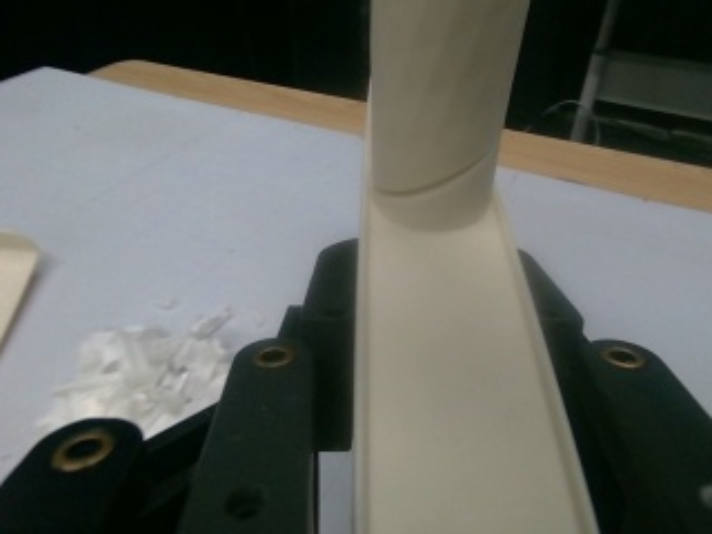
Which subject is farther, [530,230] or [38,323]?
[530,230]

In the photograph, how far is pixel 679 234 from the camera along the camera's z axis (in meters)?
0.260

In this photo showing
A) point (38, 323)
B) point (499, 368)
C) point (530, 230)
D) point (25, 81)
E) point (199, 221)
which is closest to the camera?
point (499, 368)

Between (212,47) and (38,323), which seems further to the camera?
(212,47)

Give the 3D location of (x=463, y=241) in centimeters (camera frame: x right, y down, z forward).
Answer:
(2.1, -0.5, 9.4)

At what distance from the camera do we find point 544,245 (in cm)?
26.1

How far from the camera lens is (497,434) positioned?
0.212 ft

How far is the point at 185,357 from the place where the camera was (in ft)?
0.710

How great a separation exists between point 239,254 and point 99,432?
0.212 metres

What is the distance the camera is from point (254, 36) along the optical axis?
133.2 centimetres

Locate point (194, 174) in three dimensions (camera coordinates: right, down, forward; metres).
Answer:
(-0.111, -0.064, 0.342)

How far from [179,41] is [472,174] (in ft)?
4.247

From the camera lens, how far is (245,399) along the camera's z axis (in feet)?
0.210

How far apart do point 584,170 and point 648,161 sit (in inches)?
2.14

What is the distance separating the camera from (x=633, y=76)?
52.01 inches

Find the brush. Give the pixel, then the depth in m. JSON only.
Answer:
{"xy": [446, 357], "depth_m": 0.075}

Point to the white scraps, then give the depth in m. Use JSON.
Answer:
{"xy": [150, 368], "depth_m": 0.195}

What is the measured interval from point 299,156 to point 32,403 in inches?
8.66

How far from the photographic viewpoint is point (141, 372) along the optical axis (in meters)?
0.191
